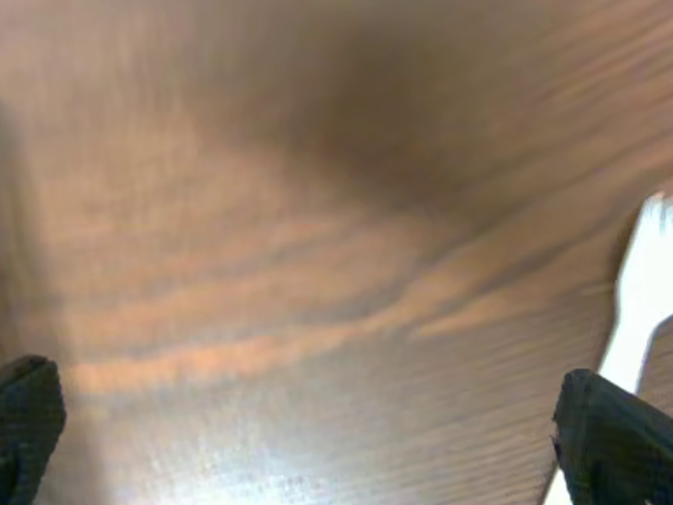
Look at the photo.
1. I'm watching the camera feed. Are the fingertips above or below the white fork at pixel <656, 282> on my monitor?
below
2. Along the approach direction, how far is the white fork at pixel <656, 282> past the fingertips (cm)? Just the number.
13.4
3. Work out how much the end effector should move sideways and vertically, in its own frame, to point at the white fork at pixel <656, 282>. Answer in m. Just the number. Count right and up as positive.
[0.150, -0.061]
